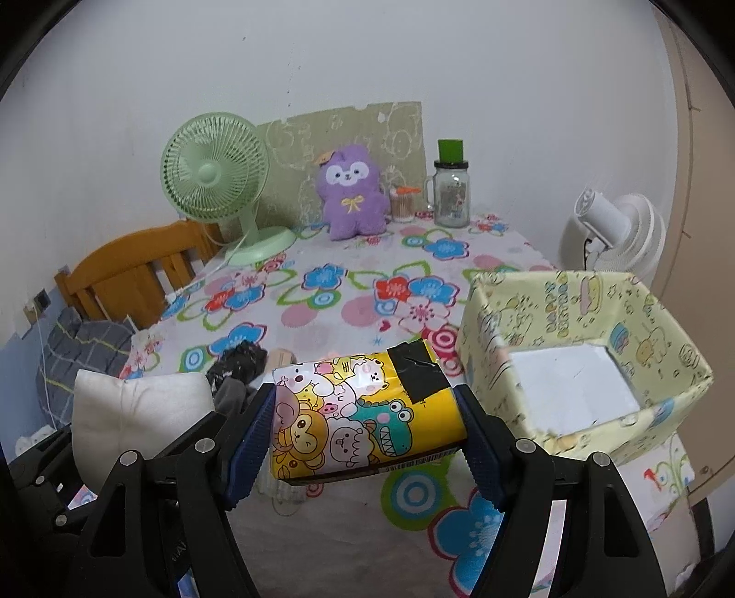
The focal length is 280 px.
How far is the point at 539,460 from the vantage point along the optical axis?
0.063 metres

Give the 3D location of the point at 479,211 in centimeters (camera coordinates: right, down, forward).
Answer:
(28.4, -25.9, 63.5)

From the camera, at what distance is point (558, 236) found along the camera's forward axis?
0.704 meters

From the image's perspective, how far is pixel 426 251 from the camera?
0.483 metres

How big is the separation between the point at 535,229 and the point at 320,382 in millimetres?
826

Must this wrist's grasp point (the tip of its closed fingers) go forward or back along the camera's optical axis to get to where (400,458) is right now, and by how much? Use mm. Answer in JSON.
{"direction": "back", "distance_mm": 39}

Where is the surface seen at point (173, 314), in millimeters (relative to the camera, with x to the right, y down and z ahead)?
(-354, -2, 438)

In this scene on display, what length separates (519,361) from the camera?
247mm

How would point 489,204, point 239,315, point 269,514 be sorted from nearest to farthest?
point 269,514 → point 239,315 → point 489,204

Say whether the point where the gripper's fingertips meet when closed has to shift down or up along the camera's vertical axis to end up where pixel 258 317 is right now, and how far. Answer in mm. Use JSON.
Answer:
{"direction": "up", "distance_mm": 34}

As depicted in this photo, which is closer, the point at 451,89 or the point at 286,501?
the point at 286,501

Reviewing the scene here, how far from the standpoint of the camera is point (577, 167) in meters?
0.565

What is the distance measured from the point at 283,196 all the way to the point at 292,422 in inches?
26.37

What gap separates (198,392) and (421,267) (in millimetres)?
374

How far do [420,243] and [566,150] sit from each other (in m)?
0.565

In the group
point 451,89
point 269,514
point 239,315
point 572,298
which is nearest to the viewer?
point 269,514

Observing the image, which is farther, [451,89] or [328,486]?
[451,89]

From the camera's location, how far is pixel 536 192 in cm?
63.0

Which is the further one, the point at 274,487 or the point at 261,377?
the point at 261,377

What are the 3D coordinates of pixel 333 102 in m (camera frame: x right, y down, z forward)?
(-0.073, -0.489, 0.514)

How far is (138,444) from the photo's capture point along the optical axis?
95mm

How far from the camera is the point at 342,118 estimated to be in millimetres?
540

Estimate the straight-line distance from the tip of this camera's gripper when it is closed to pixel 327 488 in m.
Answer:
0.121

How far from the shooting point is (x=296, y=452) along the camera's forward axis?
3.75 inches

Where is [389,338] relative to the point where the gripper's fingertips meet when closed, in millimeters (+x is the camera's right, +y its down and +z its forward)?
(26, -11, 193)

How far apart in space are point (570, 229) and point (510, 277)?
2.441 ft

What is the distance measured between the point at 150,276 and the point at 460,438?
0.984m
